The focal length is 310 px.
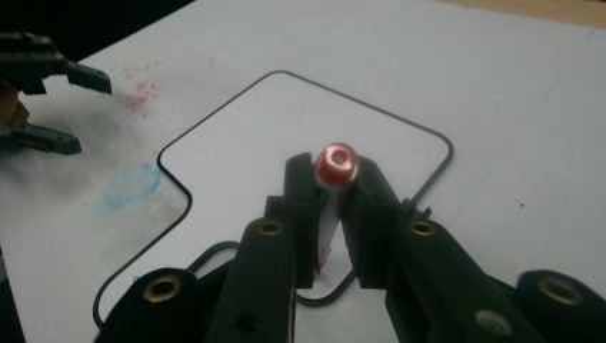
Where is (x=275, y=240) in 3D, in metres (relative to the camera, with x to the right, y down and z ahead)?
(-0.006, 0.015, 0.069)

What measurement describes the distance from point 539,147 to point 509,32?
160 mm

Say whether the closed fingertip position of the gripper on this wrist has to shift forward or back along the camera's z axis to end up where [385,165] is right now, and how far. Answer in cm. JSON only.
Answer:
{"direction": "forward", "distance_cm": 11.4}

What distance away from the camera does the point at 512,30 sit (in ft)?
1.020

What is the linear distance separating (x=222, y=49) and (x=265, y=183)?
0.238 meters

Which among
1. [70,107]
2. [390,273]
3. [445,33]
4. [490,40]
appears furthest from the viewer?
[70,107]

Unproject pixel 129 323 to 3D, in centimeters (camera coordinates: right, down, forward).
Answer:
(-2.8, 2.5, 5.1)

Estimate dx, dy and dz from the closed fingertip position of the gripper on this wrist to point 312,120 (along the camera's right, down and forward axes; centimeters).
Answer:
(0.0, -5.1, 16.0)

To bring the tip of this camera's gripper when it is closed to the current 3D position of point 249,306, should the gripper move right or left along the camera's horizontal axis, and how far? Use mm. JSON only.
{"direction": "left", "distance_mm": 18}

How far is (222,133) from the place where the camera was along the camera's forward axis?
28.2cm

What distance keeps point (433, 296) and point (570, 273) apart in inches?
6.55

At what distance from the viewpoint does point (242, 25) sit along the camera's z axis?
1.403 ft

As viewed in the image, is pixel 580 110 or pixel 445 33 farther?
pixel 445 33

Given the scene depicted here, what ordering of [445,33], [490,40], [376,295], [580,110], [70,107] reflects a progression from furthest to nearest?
[70,107] > [445,33] > [490,40] > [580,110] > [376,295]

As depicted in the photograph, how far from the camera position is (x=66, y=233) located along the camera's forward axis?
24.5cm

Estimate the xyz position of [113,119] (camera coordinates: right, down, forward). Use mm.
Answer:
(-206, -57, 336)

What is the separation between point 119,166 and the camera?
28.5 cm

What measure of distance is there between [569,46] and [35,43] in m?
0.489

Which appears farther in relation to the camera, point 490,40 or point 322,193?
point 490,40

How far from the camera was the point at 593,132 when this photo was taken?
0.219 meters

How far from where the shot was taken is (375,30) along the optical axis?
0.356 m

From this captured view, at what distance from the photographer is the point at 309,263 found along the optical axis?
0.264ft

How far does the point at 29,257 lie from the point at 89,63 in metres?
0.307

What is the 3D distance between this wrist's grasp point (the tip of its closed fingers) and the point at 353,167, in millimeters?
25

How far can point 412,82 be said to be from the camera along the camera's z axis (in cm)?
28.8

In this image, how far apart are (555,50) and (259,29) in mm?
325

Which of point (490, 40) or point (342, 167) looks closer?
point (342, 167)
